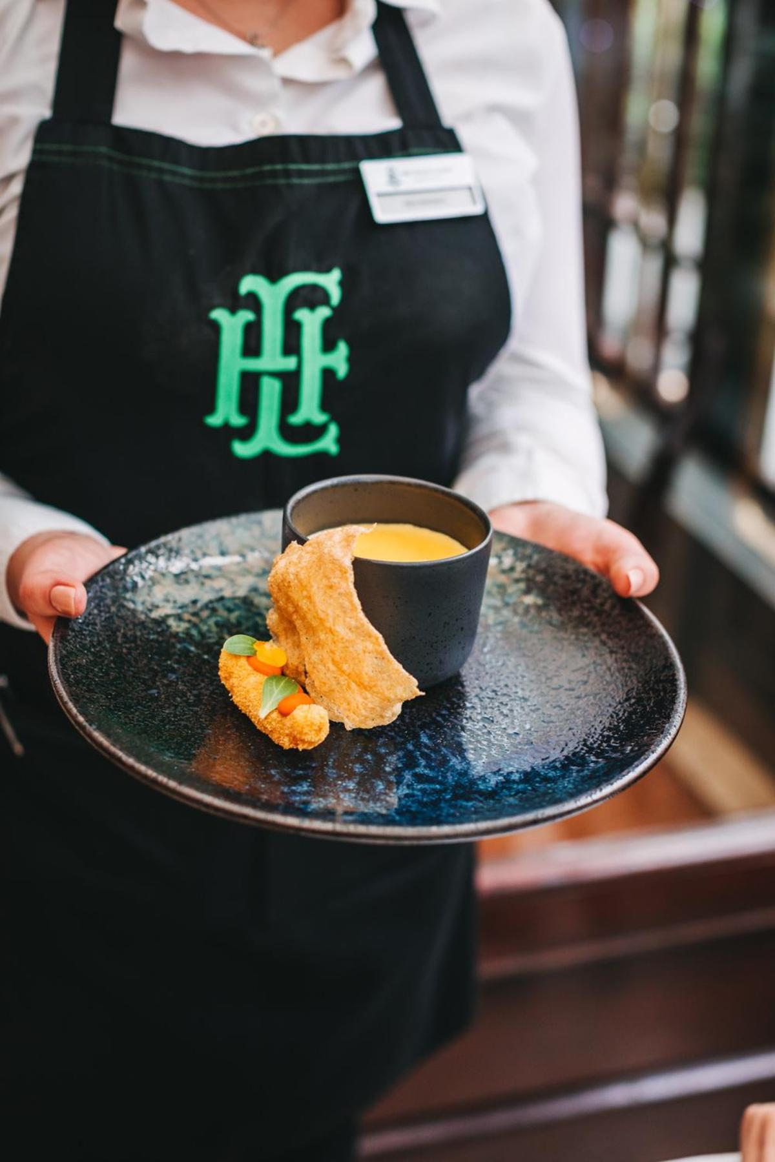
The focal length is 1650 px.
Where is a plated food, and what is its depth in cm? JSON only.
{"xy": [316, 650], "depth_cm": 76.6}
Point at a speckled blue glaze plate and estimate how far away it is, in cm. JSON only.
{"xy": [402, 775], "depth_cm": 71.7}
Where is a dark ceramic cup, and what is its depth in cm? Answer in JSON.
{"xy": [408, 587], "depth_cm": 73.9}
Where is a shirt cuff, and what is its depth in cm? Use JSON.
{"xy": [530, 481], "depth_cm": 94.5}
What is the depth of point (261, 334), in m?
0.90
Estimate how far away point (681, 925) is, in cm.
132.5
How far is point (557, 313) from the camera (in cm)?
102.8
